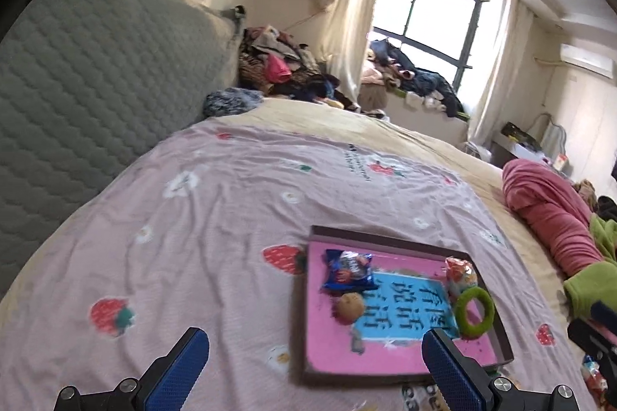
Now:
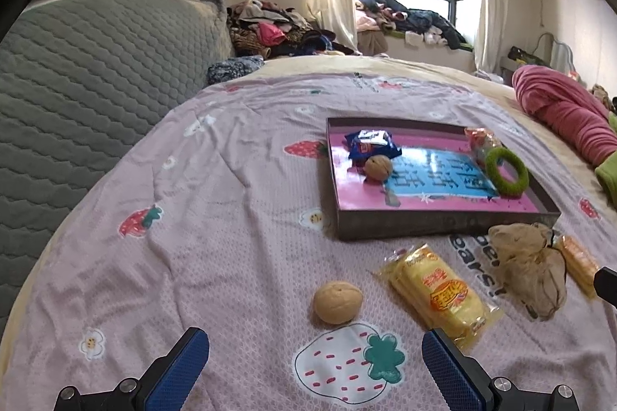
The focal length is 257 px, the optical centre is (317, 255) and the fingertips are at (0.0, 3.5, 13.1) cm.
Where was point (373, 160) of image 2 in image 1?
[348, 299]
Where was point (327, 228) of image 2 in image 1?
[292, 372]
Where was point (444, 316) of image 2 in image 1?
out of view
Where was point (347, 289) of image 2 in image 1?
out of view
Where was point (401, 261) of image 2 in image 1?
out of view
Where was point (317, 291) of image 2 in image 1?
out of view
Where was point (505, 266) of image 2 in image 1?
out of view
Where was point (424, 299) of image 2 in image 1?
out of view
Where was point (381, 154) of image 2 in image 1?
[356, 291]
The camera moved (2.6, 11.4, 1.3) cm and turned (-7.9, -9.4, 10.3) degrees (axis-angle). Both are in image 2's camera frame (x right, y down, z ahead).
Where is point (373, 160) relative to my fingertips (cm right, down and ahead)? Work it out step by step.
Same point in image 1: (348, 299)
Lens distortion: too large to triangulate
Depth ≈ 28.2 cm
Right of the camera ≈ 6.6 cm
Down from the camera ≈ -11.2 cm
Offset = (right, down, depth) − fingertips = (6.6, -11.2, 28.2) − (0.0, 3.5, 13.1) = (6.6, -14.7, 15.1) cm
Between the fingers? no
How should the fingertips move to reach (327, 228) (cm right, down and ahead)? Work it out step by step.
Same point in image 1: (292, 372)
Lens distortion: too large to triangulate
Depth ≈ 25.0 cm
Right of the camera = (x − centre x) × depth / focal length = (327 − 317) × 25.0 / 257 = 1.0 cm
Down from the camera = (y − centre y) × depth / focal length = (228 − 255) × 25.0 / 257 = -2.6 cm
Offset = (right, down, depth) − fingertips = (1.0, -2.6, 25.0) − (0.0, 3.5, 13.1) = (1.0, -6.1, 11.9) cm
Between the fingers? no
